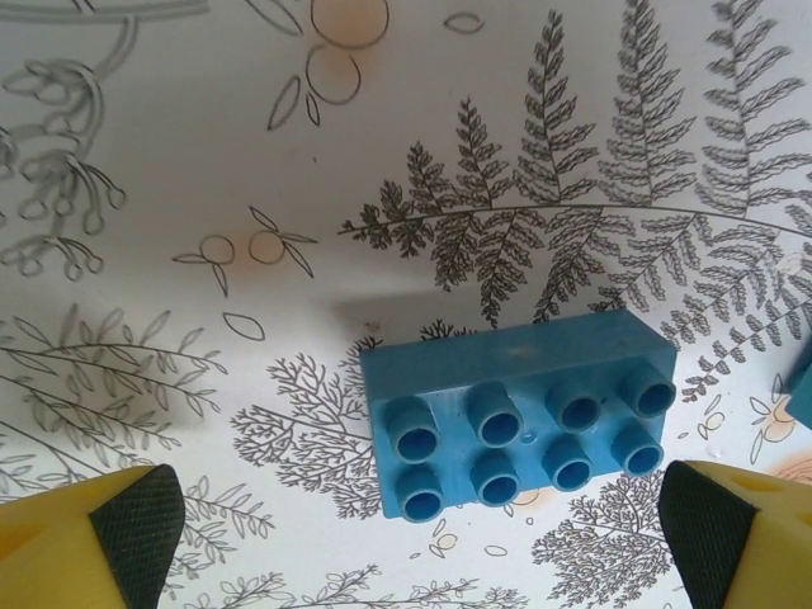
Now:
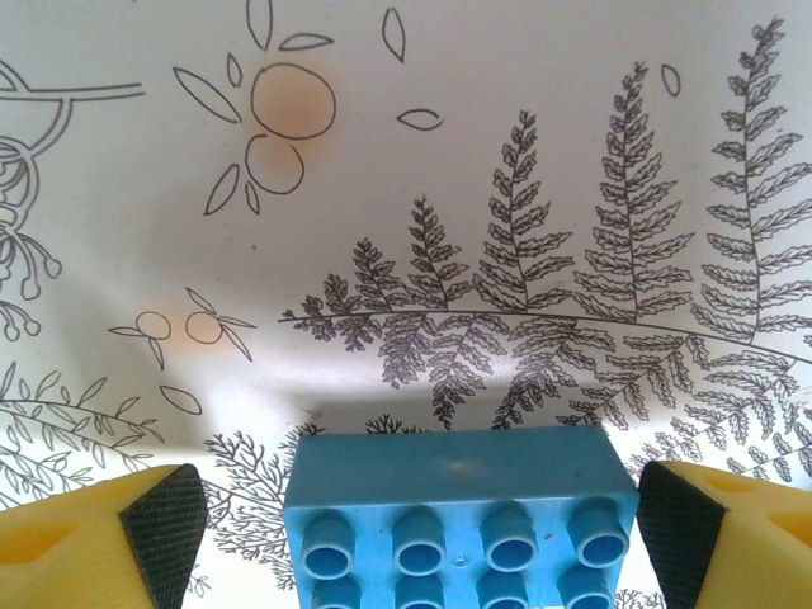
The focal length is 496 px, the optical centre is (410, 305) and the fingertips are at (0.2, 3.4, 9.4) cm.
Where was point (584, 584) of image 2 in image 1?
[636, 440]
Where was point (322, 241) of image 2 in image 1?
[378, 148]
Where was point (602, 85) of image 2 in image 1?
out of view
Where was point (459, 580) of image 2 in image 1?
[527, 456]
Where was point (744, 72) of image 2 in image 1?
out of view
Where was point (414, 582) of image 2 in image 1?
[491, 461]
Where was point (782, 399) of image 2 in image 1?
[771, 267]
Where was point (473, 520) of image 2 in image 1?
[538, 396]
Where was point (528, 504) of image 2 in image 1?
[586, 371]
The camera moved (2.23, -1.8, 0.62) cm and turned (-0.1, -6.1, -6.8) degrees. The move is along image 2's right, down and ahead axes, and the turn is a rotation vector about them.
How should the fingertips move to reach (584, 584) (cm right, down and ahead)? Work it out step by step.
Same point in image 1: (636, 440)
Lens distortion: small
Corrected for the turn = (636, 440) rotated by (0.1, 6.1, 6.8) degrees = (684, 477)
Parallax in y = 477 - 584 = -107 px
Pixels from centre = 477 - 305 = 172 px
Depth = (focal length * move down - pixels from centre * move ahead) / parallax = (496 * (-1.8) - 172 * 0.62) / (-107) = (-892.8 - 106.64) / (-107) = -999.44 / (-107) = 9.3 cm
Right of the camera = (x - centre x) * depth / focal length = (584 - 410) * 9.3 / 496 = 3.3 cm
Down from the camera = (y - centre y) * depth / focal length = (584 - 305) * 9.3 / 496 = 5.2 cm
From the fingertips = (right, down, depth) - fingertips = (3.3, 5.2, 9.3) - (0.2, 3.4, 9.4) = (3.1, 1.8, -0.1) cm
Between the fingers? maybe
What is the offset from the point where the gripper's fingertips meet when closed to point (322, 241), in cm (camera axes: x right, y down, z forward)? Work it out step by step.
Same point in image 1: (378, 148)
Lens distortion: small
Corrected for the turn = (378, 148) rotated by (0.1, 6.1, 6.8) degrees = (450, 147)
Parallax in x = 450 - 322 = 128 px
Pixels from centre = 450 - 410 = 40 px
Depth = (focal length * move right - pixels from centre * move ahead) / parallax = (496 * 2.23 - 40 * 0.62) / 128 = (1106.08 - 24.8) / 128 = 1081.28 / 128 = 8.4 cm
Right of the camera = (x - centre x) * depth / focal length = (322 - 410) * 8.4 / 496 = -1.5 cm
Down from the camera = (y - centre y) * depth / focal length = (241 - 305) * 8.4 / 496 = -1.1 cm
From the fingertips = (right, down, depth) - fingertips = (-1.5, -1.1, 8.4) - (0.2, 3.4, 9.4) = (-1.7, -4.5, -1.0) cm
Between the fingers? no
